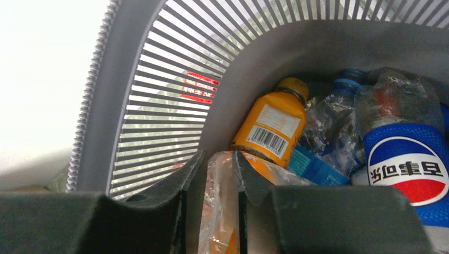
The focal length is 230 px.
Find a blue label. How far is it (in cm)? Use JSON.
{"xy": [406, 150], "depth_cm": 16.4}
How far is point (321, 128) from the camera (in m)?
0.258
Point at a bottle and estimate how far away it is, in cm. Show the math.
Location: (270, 130)
Endpoints: (251, 108), (302, 129)
Apparent span = sqrt((302 - 251)^2 + (129 - 108)^2) = 55 px
True span: about 5.5 cm
Distance = focal length * true span / apparent span = 230 * 5.5 / 55 = 23.0 cm
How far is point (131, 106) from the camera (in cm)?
12.2
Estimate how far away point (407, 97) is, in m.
0.193
